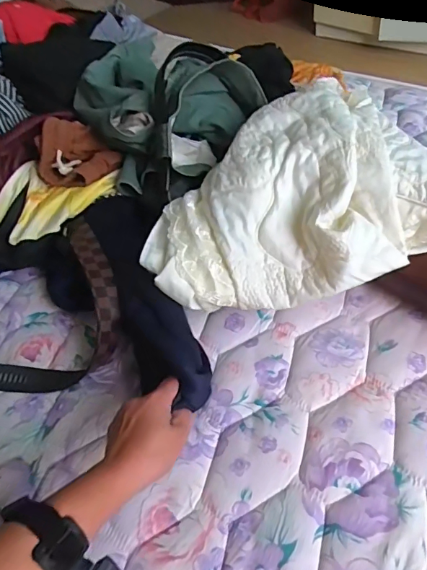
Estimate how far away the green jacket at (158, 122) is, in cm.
69.3
